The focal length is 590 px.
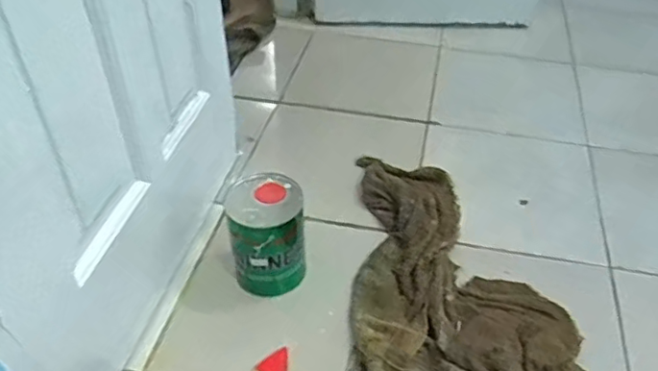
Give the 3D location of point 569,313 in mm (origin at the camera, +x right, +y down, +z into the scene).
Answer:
(322, 172, 771)

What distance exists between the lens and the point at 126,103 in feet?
2.159

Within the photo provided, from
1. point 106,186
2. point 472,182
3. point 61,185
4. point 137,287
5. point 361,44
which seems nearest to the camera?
point 61,185

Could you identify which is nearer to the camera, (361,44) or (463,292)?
(463,292)

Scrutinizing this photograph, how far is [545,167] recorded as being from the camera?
0.989m

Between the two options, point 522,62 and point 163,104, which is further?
point 522,62

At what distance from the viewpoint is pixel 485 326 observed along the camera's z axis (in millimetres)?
746

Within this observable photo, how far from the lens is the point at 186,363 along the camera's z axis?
85.3 centimetres

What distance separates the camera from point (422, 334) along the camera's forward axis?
737 mm

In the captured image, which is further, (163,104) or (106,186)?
(163,104)

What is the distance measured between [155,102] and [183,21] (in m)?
0.117

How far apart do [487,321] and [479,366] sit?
0.071 m

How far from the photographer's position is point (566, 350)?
74.0cm

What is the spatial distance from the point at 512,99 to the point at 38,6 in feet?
3.306

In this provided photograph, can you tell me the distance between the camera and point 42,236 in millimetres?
549

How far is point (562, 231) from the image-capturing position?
0.969m

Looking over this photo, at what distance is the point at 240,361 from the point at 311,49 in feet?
2.620

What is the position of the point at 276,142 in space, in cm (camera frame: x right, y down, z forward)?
(-10.6, -8.8, 121.9)

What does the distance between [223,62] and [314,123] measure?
0.307 metres

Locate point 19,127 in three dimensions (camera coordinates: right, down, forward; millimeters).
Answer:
(-248, -47, 497)

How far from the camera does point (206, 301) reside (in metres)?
0.870

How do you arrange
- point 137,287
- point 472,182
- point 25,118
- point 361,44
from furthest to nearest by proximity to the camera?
1. point 361,44
2. point 472,182
3. point 137,287
4. point 25,118

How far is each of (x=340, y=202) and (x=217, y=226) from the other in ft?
1.403
